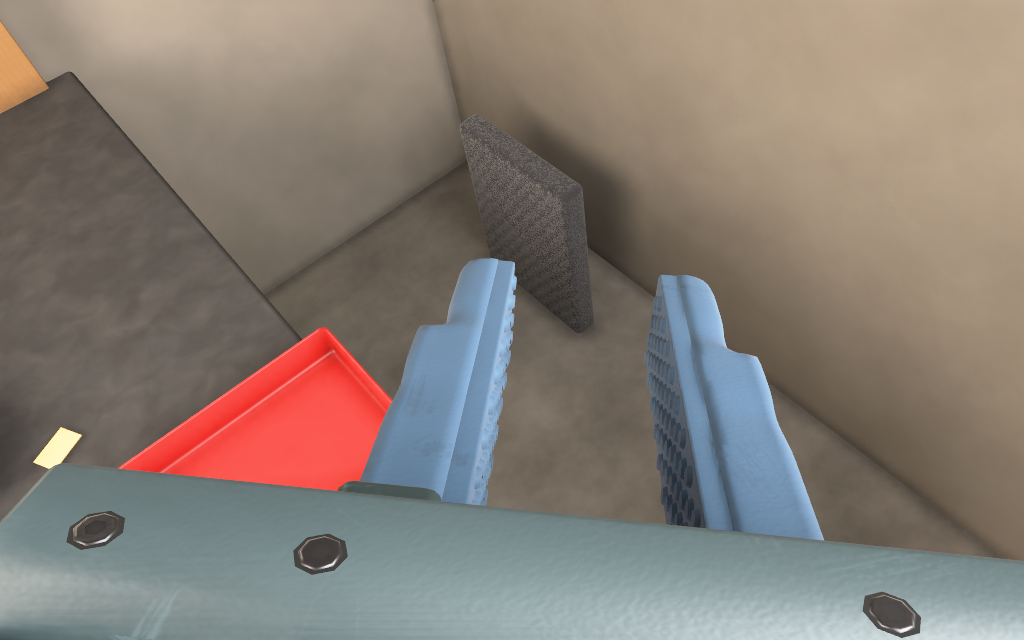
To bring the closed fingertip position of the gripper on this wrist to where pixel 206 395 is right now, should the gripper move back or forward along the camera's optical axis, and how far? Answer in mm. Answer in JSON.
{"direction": "forward", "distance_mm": 807}

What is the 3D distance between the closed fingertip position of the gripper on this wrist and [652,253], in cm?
175.1

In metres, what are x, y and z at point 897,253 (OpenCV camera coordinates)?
(0.618, -0.107, 1.262)

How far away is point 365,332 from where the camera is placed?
2.060 m

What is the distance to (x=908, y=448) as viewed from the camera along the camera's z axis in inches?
60.83

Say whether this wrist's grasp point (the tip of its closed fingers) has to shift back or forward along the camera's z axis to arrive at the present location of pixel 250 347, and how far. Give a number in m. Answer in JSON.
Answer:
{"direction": "forward", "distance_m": 0.843}

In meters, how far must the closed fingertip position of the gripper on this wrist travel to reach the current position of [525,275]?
1.834

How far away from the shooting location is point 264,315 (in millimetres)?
1035

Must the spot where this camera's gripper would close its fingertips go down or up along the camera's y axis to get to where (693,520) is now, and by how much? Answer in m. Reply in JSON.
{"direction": "down", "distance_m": 0.027}

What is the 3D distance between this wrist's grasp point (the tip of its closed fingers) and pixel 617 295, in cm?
187.6

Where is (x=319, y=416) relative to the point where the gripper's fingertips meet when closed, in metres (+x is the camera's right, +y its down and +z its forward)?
(-0.240, 0.115, 0.761)

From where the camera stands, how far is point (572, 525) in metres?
0.076

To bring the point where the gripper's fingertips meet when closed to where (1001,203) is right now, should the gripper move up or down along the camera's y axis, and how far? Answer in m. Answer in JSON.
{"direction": "up", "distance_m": 0.155}

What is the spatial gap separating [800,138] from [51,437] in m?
1.165

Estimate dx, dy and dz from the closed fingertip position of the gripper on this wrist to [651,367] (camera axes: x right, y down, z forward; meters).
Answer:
(0.012, 0.011, -0.011)

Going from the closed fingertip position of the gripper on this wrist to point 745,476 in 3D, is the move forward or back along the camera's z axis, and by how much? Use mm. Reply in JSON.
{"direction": "back", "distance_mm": 61}

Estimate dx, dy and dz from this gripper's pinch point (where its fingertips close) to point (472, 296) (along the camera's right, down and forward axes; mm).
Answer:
(-22, -2, -20)

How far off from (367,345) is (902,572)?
2004 millimetres

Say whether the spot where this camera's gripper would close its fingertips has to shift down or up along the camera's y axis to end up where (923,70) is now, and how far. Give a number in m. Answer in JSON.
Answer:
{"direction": "up", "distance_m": 0.325}

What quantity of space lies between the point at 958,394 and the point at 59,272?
4.738 ft
